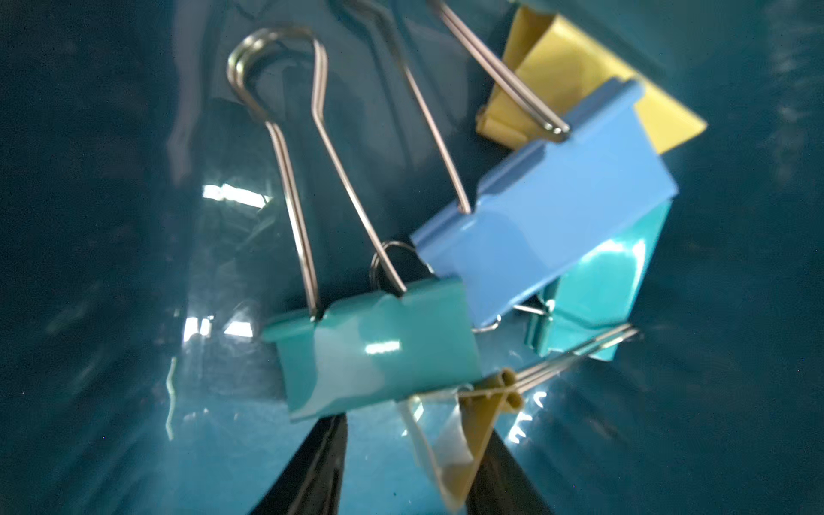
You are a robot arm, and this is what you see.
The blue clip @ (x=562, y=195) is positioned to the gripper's right.
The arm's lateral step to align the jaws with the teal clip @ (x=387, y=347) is 0.4 centimetres to the left.
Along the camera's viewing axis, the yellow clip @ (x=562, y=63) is 6.5 centimetres out.
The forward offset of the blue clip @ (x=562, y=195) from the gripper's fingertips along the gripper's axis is 0.6 centimetres.
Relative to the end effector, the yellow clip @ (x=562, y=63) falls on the right.
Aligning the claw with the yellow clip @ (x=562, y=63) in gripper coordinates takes 3.6 centimetres to the right and 9.5 centimetres up.
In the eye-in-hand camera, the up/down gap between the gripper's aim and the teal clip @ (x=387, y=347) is 3.3 centimetres up.
